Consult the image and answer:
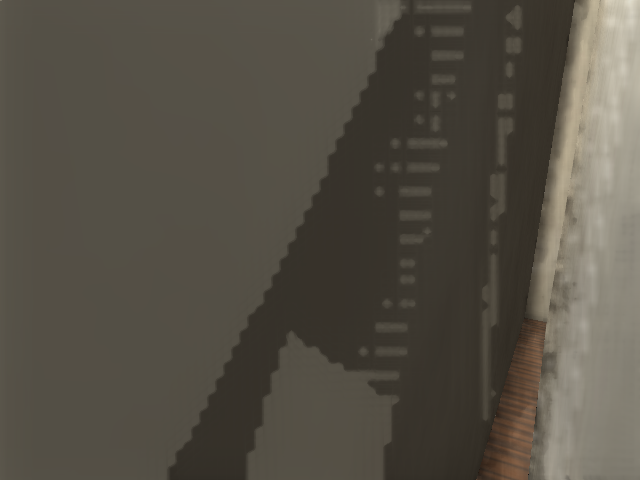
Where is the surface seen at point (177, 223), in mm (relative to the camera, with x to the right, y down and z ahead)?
(-31, -4, 114)

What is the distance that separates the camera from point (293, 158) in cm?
15.8

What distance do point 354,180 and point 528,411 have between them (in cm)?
149.0

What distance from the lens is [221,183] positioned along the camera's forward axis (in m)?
0.126

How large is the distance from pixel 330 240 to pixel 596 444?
124 mm

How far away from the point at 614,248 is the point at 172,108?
21.2cm

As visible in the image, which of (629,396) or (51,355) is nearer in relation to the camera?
(51,355)

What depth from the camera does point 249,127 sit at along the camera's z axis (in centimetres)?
13.4

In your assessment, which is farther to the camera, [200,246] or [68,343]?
[200,246]

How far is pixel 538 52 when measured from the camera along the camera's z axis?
931mm

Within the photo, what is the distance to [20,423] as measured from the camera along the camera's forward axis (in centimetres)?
8.6

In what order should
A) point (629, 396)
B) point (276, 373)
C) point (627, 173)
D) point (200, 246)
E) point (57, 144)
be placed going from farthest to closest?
point (627, 173) → point (276, 373) → point (629, 396) → point (200, 246) → point (57, 144)

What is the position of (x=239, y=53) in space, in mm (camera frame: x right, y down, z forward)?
(-19, -45, 125)

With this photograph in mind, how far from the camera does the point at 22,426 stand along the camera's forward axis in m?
0.086

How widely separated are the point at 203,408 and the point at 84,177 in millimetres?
70

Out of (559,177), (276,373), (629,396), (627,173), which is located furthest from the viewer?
(559,177)

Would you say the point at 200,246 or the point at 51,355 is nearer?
the point at 51,355

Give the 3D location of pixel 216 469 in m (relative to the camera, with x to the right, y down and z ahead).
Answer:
(-0.029, 0.063, 0.144)

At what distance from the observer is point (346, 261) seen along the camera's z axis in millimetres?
212

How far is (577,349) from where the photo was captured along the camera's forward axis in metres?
0.355

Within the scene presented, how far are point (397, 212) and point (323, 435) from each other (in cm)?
11.5

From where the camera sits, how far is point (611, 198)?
0.290m

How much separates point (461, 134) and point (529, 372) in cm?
161.9
